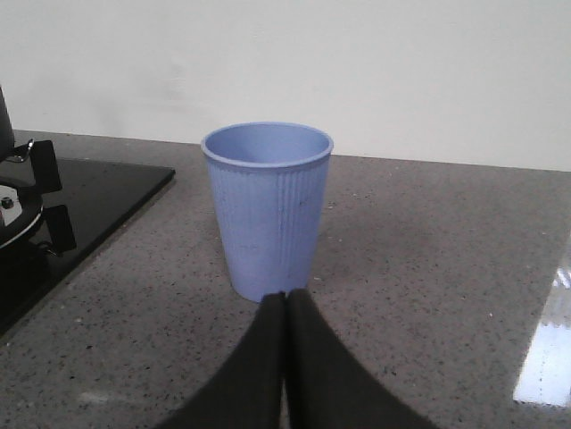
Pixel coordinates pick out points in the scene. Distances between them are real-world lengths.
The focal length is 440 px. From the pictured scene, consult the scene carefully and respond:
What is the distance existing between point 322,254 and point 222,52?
0.31 metres

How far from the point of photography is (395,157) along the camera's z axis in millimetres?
550

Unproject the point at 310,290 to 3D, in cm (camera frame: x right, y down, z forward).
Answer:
(1.5, 6.0, 31.1)

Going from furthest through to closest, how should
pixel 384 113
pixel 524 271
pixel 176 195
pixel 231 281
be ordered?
1. pixel 384 113
2. pixel 176 195
3. pixel 524 271
4. pixel 231 281

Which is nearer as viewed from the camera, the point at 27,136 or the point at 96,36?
the point at 96,36

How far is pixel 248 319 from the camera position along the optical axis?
282 millimetres

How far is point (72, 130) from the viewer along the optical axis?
0.61m

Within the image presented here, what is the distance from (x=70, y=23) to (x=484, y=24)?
48.0cm

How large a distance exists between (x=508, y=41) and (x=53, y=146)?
1.808 ft

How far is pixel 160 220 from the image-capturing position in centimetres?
40.2

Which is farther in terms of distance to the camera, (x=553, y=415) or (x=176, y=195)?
(x=176, y=195)

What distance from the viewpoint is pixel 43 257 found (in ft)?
1.09

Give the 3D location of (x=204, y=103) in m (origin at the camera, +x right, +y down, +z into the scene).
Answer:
(-0.109, -0.131, 0.565)

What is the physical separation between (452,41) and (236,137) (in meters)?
0.30

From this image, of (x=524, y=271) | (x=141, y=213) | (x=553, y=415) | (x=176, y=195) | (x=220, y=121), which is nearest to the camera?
(x=553, y=415)

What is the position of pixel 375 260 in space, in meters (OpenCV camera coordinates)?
(0.068, 0.044, 0.345)

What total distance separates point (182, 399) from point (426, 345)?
144 mm

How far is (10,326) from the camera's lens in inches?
10.74

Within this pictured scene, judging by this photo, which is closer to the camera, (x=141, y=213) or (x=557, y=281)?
(x=557, y=281)

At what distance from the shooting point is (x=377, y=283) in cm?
31.9

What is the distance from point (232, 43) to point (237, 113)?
8.4cm

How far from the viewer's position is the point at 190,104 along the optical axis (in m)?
0.57

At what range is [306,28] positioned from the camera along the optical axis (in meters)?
0.51
